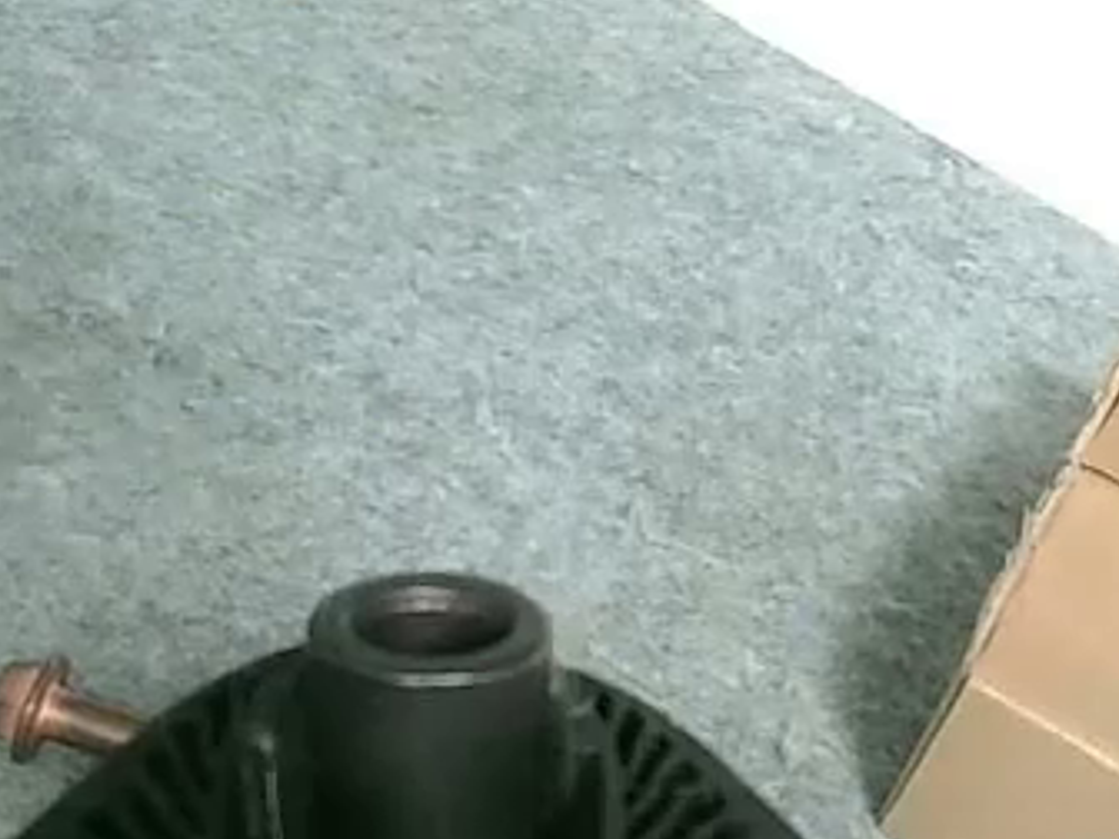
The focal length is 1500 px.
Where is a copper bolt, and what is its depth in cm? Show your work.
Position in the image: (31, 704)
Endpoints: (22, 759), (78, 689)
Size in pixels = √((78 - 22)² + (759 - 689)²) = 90 px
Physical size ≈ 1.6 cm
Depth = focal length · physical size / size in pixels = 1500 · 1.6 / 90 = 26.7 cm
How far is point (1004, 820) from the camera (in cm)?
27.9
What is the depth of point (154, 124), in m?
0.450
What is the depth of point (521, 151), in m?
0.482
